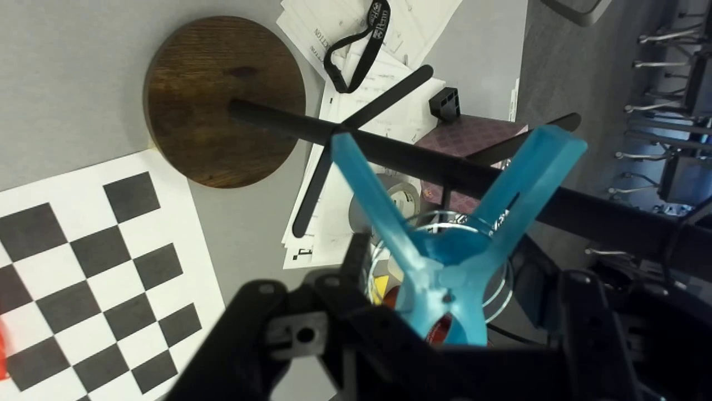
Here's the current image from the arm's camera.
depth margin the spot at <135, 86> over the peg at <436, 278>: 20.7 centimetres
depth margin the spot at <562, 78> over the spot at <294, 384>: 200.7 centimetres
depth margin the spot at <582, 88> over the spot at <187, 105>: 249.9 centimetres
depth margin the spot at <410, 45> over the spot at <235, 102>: 16.4 centimetres
